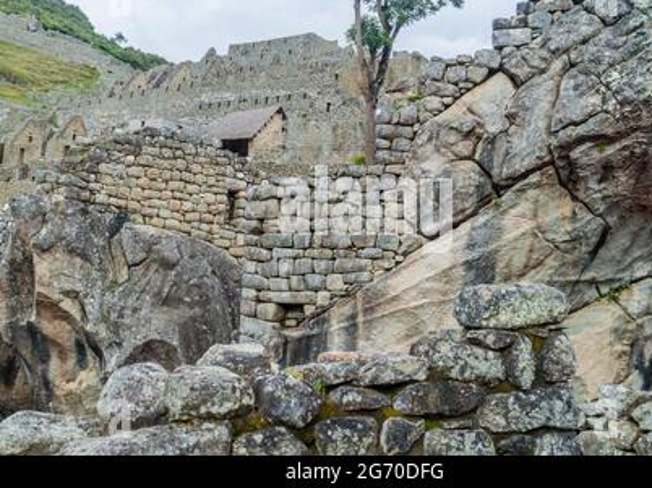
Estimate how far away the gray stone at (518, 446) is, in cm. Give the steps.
Opposite edges: (497, 445), (535, 446)
Real size ≈ 19.6 cm
Size in pixels = √((535 - 497)² + (446 - 445)²) = 38 px
Focal length ≈ 690 px
Depth = focal length · real size / size in pixels = 690 · 19.6 / 38 = 355.9 cm
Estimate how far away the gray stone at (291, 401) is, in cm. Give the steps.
Opposite edges: (255, 401), (321, 401)
Real size ≈ 32.5 cm
Size in pixels = 321 - 255 = 66 px
Depth = focal length · real size / size in pixels = 690 · 32.5 / 66 = 339.8 cm
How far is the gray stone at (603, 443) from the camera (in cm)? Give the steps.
Opposite edges: (581, 452), (622, 452)
Real size ≈ 34.4 cm
Size in pixels = 622 - 581 = 41 px
Depth = focal length · real size / size in pixels = 690 · 34.4 / 41 = 578.9 cm
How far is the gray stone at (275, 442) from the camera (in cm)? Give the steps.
Opposite edges: (231, 448), (308, 448)
Real size ≈ 36.8 cm
Size in pixels = 308 - 231 = 77 px
Depth = focal length · real size / size in pixels = 690 · 36.8 / 77 = 329.8 cm
